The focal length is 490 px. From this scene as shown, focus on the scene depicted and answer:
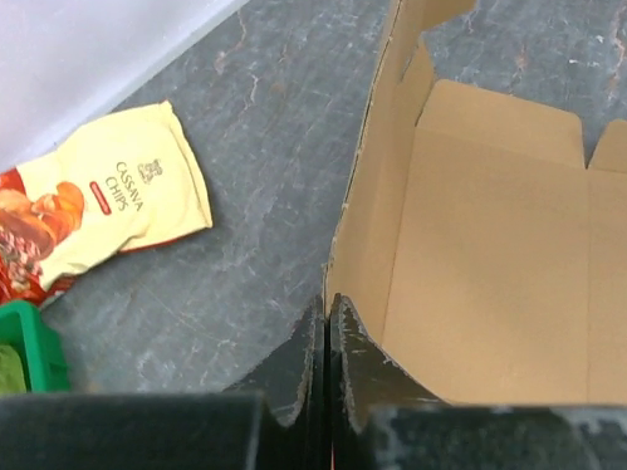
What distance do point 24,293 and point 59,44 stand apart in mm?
278

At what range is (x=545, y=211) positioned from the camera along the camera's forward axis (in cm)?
46.5

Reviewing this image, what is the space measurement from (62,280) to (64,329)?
5.1 centimetres

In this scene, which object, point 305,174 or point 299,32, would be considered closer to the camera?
point 305,174

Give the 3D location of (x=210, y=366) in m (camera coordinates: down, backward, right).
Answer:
(0.124, -0.466, -0.097)

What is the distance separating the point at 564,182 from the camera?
476 mm

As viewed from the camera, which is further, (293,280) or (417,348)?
(293,280)

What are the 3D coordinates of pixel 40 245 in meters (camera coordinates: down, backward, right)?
(0.011, -0.495, -0.269)

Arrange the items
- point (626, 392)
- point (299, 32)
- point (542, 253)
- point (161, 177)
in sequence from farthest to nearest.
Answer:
point (299, 32)
point (161, 177)
point (542, 253)
point (626, 392)

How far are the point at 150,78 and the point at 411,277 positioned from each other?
0.42m

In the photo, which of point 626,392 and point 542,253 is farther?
point 542,253

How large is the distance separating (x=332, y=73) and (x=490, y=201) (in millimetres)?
248

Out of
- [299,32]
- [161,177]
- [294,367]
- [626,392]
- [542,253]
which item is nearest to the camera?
[294,367]

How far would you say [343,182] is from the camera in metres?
0.53

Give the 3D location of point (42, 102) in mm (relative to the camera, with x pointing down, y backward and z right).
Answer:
(-154, -585, -315)

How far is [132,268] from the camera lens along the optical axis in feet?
1.71

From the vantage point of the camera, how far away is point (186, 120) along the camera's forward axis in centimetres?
59.2

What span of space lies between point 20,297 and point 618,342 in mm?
556

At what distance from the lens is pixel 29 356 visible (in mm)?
430

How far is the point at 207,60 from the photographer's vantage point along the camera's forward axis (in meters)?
0.63

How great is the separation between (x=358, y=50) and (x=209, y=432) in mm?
615

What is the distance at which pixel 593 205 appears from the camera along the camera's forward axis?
0.47 metres

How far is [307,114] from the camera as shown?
0.57 meters
